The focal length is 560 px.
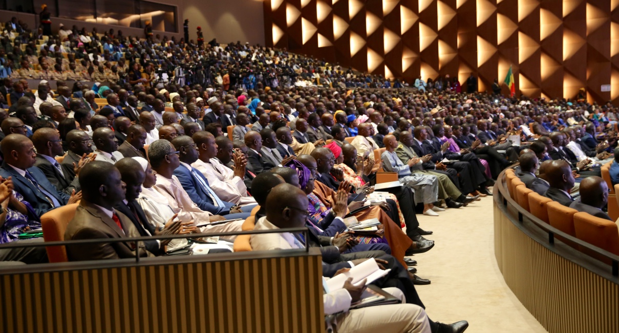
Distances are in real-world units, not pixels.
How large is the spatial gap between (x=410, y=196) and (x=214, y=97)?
5605 mm

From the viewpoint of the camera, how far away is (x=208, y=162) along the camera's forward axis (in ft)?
15.2

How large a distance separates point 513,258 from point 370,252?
1.15 m

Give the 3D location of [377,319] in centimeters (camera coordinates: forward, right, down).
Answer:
(222, 27, 60)

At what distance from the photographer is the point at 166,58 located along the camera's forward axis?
560 inches

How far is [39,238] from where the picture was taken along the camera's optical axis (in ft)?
9.40

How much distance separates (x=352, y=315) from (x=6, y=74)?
10.2m

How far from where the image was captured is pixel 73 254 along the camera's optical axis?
2135 mm

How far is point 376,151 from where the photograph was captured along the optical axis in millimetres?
6348

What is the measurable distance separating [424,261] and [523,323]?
1.36 metres

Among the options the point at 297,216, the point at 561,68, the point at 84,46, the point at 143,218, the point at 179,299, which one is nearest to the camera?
the point at 179,299

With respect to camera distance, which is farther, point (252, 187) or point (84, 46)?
point (84, 46)

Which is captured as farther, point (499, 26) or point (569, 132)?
point (499, 26)

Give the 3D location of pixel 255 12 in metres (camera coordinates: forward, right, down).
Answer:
(24.92, -2.38, -6.82)

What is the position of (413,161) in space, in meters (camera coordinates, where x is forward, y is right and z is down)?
(6.50, 1.21, -0.06)

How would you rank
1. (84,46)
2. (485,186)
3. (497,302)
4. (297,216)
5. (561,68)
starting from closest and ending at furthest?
(297,216) < (497,302) < (485,186) < (84,46) < (561,68)

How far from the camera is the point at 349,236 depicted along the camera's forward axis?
291 cm

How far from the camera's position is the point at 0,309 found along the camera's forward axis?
1771 mm

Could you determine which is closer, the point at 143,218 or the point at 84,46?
the point at 143,218

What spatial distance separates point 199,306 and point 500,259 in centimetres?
289

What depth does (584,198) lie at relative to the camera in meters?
3.30

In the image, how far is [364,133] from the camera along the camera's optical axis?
716cm

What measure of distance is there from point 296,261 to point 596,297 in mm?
1466
